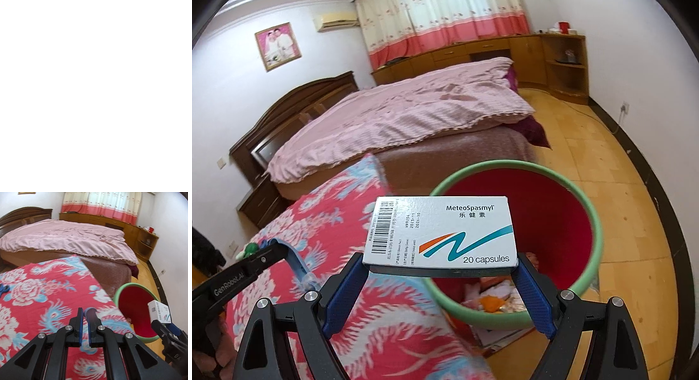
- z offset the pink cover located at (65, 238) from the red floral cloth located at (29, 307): 0.51m
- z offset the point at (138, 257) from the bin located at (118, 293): 1.78m
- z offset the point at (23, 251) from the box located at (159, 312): 0.53m
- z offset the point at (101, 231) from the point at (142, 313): 0.82m
